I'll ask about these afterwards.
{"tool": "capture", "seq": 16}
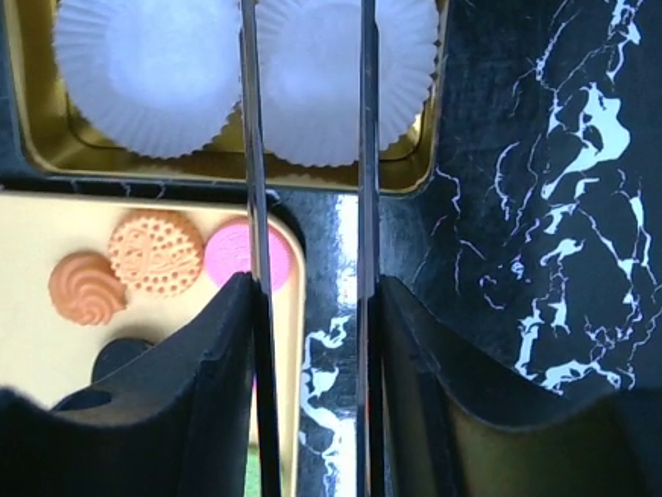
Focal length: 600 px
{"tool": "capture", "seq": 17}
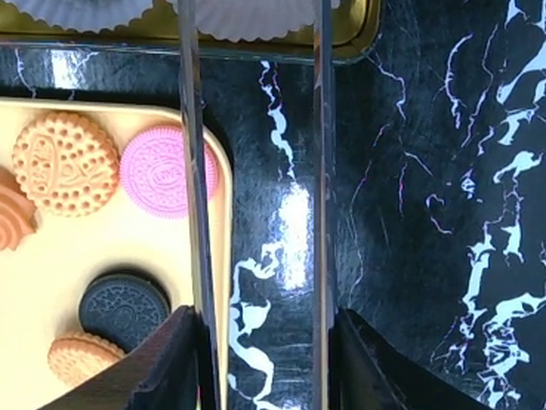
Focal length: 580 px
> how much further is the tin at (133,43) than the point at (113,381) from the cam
Around 15.3 centimetres
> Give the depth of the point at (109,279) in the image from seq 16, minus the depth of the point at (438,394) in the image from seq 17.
22.0 centimetres
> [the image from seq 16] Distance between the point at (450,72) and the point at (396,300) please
Around 18.1 centimetres
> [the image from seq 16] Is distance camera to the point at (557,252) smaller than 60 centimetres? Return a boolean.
True
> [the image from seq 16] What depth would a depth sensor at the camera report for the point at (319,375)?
Around 34.6 centimetres
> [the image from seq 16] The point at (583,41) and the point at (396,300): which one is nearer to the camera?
The point at (396,300)
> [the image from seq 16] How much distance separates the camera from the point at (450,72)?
Around 27.2 centimetres
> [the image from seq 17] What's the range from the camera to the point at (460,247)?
Around 28.7 centimetres
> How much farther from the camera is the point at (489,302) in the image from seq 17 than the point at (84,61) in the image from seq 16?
5.1 centimetres
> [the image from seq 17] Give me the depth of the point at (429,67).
Around 25.7 centimetres
